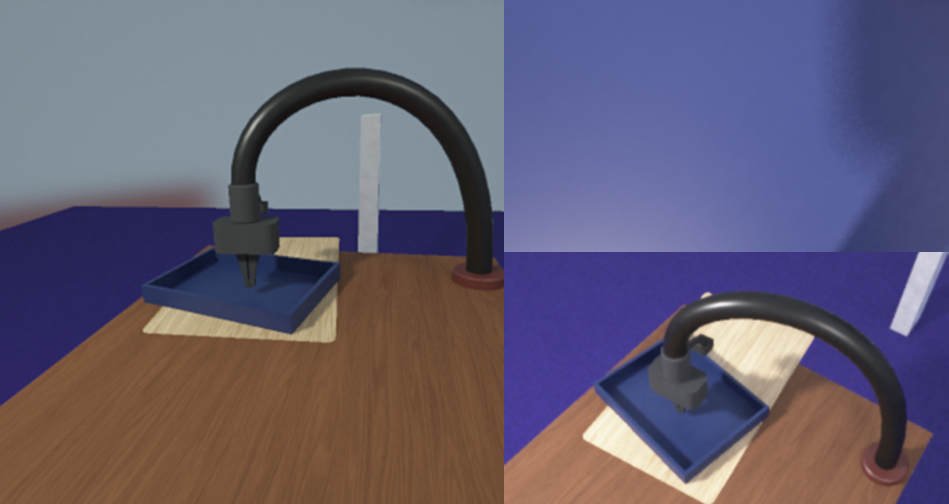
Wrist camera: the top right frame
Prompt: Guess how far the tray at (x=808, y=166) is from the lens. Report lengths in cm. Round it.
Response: 13cm or so.

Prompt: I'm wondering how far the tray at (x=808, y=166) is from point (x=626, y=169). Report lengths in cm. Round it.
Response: My estimate is 5cm.

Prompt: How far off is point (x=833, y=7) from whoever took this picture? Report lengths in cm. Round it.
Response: It's roughly 13cm from the lens.

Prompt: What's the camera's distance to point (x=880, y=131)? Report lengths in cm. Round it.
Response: Its depth is about 13cm.

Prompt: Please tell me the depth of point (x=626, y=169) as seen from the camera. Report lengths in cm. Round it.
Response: 14cm, roughly.

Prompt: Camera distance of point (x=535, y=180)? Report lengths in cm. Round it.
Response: The camera is 14cm from point (x=535, y=180).

